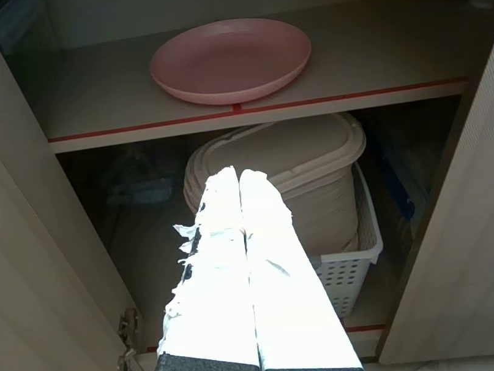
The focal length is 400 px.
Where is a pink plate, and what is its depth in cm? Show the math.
Location: (232, 58)
Endpoints: (151, 70), (309, 53)
Apparent span = √((309 - 151)² + (70 - 53)²) = 159 px
Actual span ≈ 19.5 cm
Distance from the camera = focal length · actual span / apparent span = 400 · 19.5 / 159 = 49.1 cm
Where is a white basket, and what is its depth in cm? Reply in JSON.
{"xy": [341, 267], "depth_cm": 58.0}
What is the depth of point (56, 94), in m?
0.536
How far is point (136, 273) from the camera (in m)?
0.820
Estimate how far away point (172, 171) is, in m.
1.000
